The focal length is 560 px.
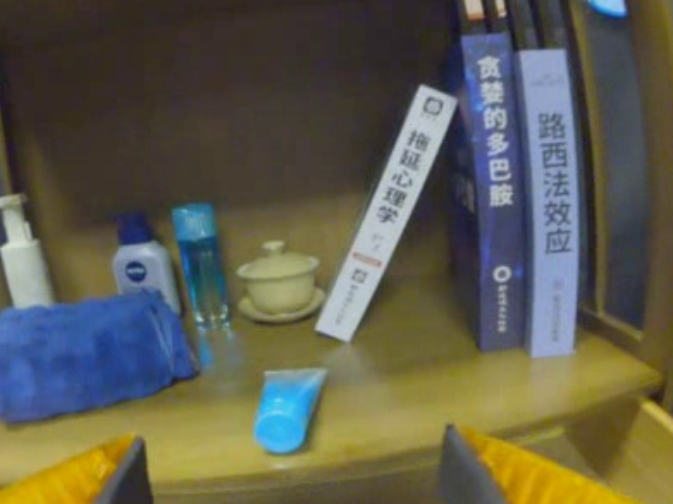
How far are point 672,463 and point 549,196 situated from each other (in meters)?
0.224

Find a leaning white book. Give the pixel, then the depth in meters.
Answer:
[386,215], 0.452 meters

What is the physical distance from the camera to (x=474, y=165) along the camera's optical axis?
39.7 centimetres

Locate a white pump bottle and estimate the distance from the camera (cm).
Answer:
[21,255], 49.5 cm

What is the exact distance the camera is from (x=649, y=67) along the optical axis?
0.984 ft

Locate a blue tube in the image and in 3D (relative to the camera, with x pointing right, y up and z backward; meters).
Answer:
(288, 410), at (-0.028, -0.109, -0.325)

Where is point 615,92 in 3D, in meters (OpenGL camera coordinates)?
(0.416, 0.264, -0.731)

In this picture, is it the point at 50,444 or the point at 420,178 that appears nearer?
the point at 50,444

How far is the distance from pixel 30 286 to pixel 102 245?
0.109 meters

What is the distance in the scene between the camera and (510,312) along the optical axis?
1.372 feet

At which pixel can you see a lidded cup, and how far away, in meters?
(277, 279), 0.525 meters

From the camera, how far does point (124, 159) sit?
1.874ft

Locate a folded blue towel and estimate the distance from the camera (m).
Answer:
(83,356), 0.381 m

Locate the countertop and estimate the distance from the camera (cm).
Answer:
(386, 396), 38.1 cm

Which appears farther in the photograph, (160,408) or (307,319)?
(307,319)

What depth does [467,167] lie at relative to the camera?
0.426 meters

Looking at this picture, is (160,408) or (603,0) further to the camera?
(603,0)

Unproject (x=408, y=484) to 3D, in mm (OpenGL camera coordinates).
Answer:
(60, -211, -410)

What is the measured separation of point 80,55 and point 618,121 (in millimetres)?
731

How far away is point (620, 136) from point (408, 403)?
0.622 meters

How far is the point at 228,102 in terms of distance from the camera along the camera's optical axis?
575 mm

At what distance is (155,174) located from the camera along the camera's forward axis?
1.907ft

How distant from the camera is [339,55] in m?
0.582
